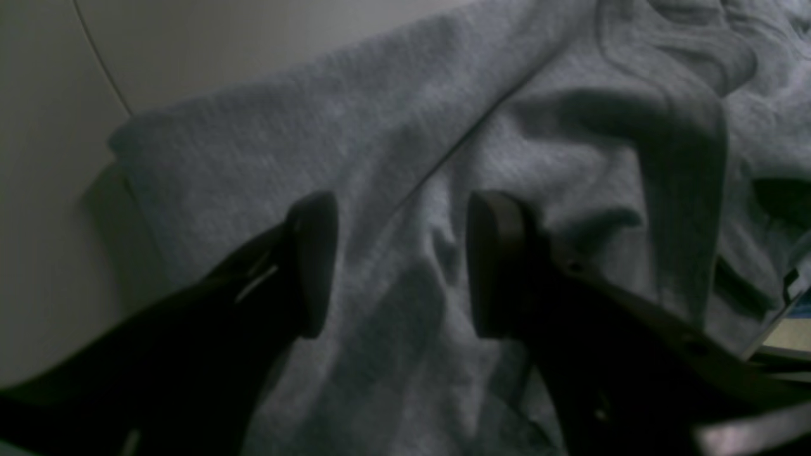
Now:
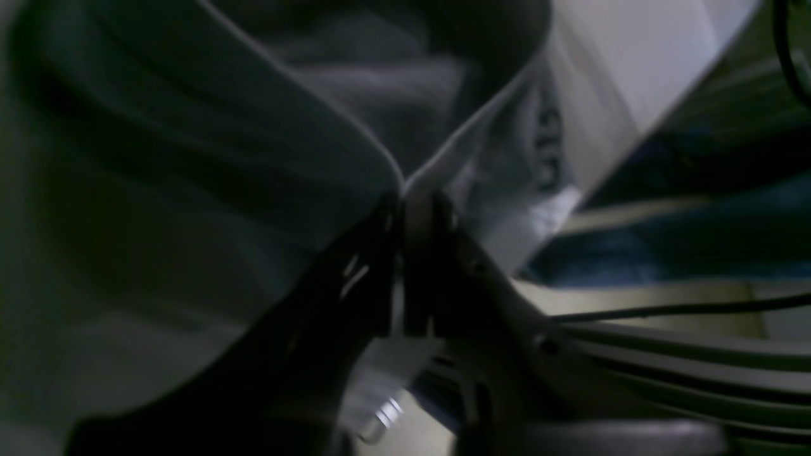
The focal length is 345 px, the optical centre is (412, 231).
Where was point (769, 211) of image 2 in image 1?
out of view
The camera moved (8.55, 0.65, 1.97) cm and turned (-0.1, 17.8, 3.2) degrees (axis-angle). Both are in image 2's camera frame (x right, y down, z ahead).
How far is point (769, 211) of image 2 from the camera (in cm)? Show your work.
Match in image 1: out of view, so can't triangulate
Depth ≈ 65.9 cm
